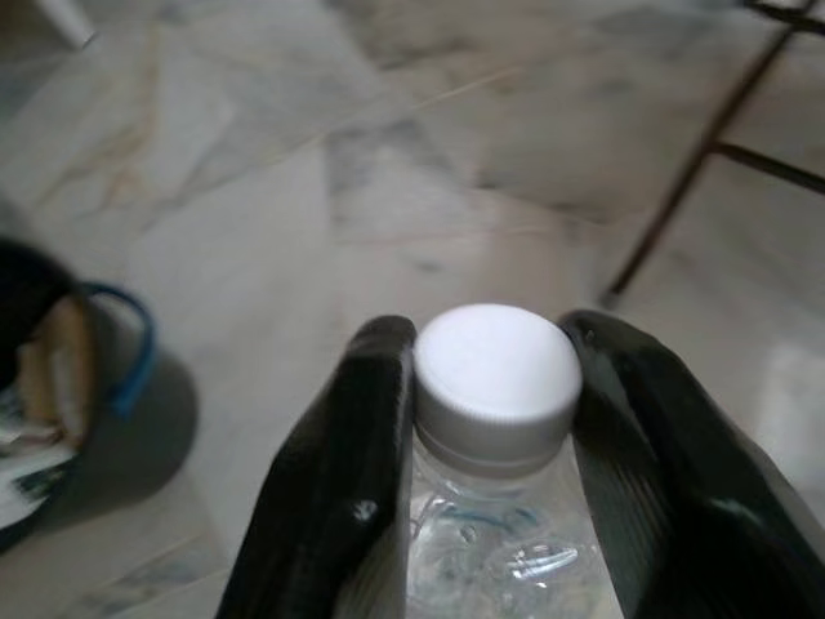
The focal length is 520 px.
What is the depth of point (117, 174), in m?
0.82
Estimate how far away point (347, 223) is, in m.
0.82
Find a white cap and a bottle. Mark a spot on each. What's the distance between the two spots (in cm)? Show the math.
White cap: pixel (496, 368), depth ≈ 8.2 cm
Bottle: pixel (496, 457), depth ≈ 8.2 cm
Gap across the image ≈ 1.4 cm
Depth gap = 8.2 − 8.2 = 0.0 cm
Total distance = √(gap across the image² + depth gap²) = √(1.4² + 0.0²) = 1.4 cm
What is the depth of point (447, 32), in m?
0.89
